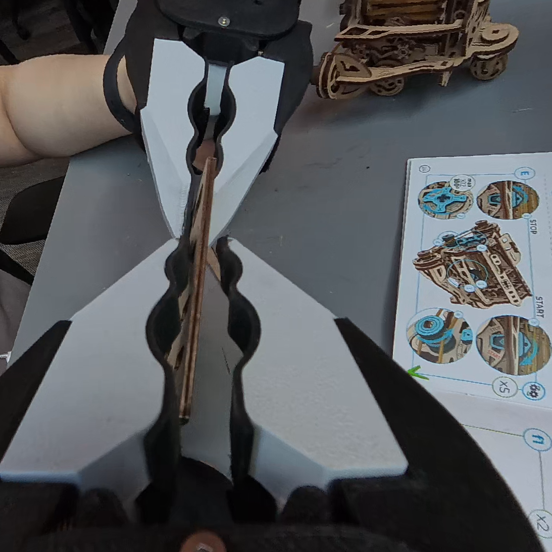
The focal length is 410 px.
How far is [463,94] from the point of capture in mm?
311

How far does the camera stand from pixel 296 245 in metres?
0.284

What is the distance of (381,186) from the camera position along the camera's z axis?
0.292 m

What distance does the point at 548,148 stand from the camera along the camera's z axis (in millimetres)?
277

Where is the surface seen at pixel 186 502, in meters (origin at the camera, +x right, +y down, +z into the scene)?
(-0.049, 0.118, 0.206)

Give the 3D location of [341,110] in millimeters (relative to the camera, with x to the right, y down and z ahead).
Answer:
(46, -130, 332)

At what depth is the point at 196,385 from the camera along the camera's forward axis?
252 millimetres

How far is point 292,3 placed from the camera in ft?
0.679

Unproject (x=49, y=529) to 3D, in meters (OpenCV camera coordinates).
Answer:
(-0.032, 0.035, 0.052)

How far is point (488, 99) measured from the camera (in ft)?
0.999

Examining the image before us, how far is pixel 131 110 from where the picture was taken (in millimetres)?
302

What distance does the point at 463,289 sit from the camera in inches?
9.45

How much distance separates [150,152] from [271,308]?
0.105 m
